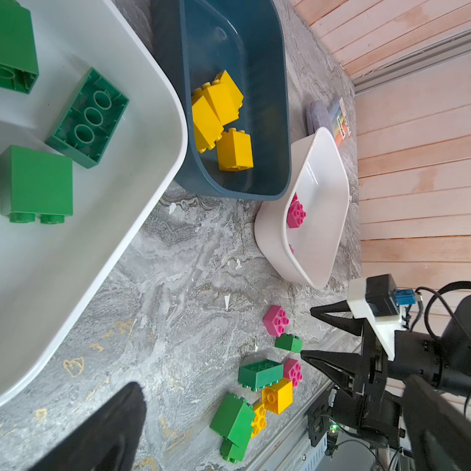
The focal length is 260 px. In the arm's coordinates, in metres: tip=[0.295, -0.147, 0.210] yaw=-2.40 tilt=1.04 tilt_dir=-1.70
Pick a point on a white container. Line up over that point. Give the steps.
White container: pixel (1, 283)
Where the gripper would land: (74, 330)
Gap right in the image ≈ -0.045 m
Gap up in the image ≈ 0.036 m
Image right, in the arm's axes = (cos(yaw), sin(yaw)) = (cos(-2.40), sin(-2.40)) = (-0.737, -0.675)
Image up, in the arm's axes = (-sin(yaw), cos(yaw)) = (0.675, -0.737)
Move = gap right × image right + gap up × image up = -0.045 × (-0.737, -0.675) + 0.036 × (0.675, -0.737) = (0.057, 0.004) m
New position = tip + move = (0.295, -0.147) + (0.057, 0.004) = (0.352, -0.143) m
Distance to move = √(0.057² + 0.004²) = 0.057 m
Lined up already (within 0.02 m)? 0.057 ≥ 0.02, so no
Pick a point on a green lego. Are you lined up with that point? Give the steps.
Green lego: pixel (88, 121)
Where the gripper would land: (74, 330)
Gap right in the image ≈ -0.012 m (as if seen from straight overhead; perspective puts the point's pixel right of the landing spot)
Gap up in the image ≈ 0.150 m
Image right, in the arm's axes = (cos(yaw), sin(yaw)) = (cos(-2.40), sin(-2.40)) = (-0.737, -0.675)
Image up, in the arm's axes = (-sin(yaw), cos(yaw)) = (0.675, -0.737)
Move = gap right × image right + gap up × image up = -0.012 × (-0.737, -0.675) + 0.150 × (0.675, -0.737) = (0.110, -0.102) m
New position = tip + move = (0.295, -0.147) + (0.110, -0.102) = (0.405, -0.249) m
Distance to move = √(0.110² + (-0.102)²) = 0.150 m
Lined up (within 0.02 m)? 0.150 ≥ 0.02, so no
